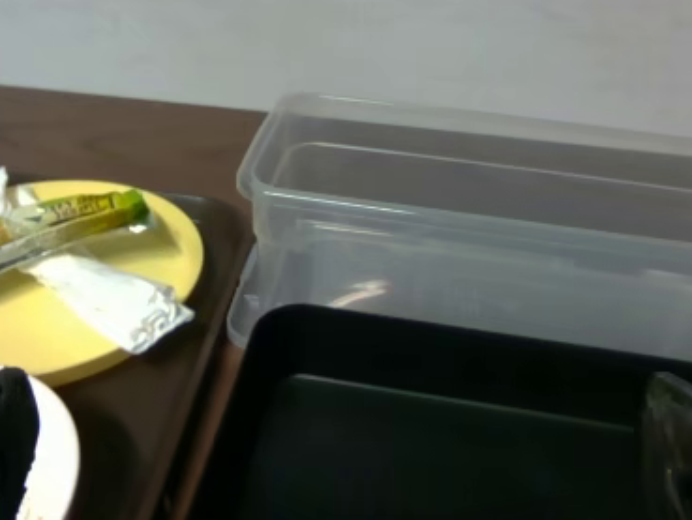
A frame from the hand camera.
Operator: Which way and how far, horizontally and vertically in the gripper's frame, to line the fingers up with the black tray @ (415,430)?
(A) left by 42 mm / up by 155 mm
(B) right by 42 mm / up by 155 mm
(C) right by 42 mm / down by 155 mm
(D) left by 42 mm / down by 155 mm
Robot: C
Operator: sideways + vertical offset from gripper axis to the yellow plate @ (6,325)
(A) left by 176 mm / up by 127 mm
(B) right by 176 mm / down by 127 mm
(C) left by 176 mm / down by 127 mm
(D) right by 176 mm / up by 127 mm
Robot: C
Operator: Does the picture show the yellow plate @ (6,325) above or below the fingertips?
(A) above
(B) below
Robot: A
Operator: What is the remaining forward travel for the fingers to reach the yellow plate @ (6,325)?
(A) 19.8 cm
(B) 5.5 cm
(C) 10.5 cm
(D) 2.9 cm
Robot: A
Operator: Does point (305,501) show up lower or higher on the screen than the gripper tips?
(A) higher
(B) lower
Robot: B
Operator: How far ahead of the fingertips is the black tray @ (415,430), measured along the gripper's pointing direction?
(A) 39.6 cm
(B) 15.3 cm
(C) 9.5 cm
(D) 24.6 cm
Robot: B
